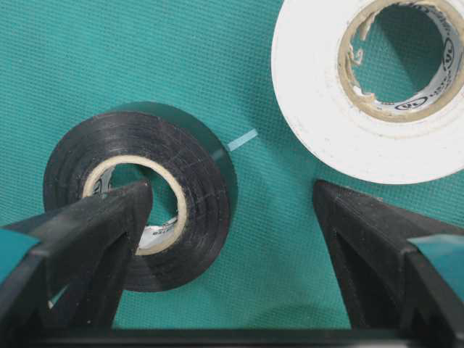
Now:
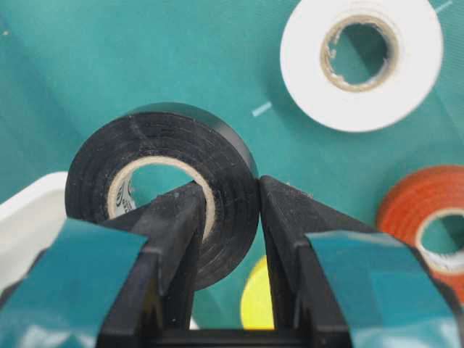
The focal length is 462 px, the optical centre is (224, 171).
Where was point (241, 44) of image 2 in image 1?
[209, 38]
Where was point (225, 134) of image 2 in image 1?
moved
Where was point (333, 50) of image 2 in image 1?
[360, 51]
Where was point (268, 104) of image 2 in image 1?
[253, 133]
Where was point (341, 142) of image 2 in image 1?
[364, 191]
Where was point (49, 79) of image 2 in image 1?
out of view
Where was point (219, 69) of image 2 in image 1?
[174, 77]
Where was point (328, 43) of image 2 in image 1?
[351, 40]
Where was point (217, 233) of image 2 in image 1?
moved
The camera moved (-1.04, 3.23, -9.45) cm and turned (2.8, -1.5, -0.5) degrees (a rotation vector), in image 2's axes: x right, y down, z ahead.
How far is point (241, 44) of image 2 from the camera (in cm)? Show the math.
Match in image 1: (209, 38)
Lens distortion: small
Without the rotation = (209, 38) rotated by (-2.8, 1.5, 0.5) degrees = (222, 62)
Parallax in x = 222 - 241 = -19 px
Pixels from centre = 222 - 224 = -2 px
Depth = (focal length * move right - pixels from centre * move ahead) / parallax = (462 * (-1.04) - (-2) * (-9.45)) / (-19) = (-480.48 - 18.9) / (-19) = -499.38 / (-19) = 26.3 cm
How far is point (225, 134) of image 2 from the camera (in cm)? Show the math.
Match in image 1: it moved, so can't triangulate
Depth by eye: about 15.2 cm
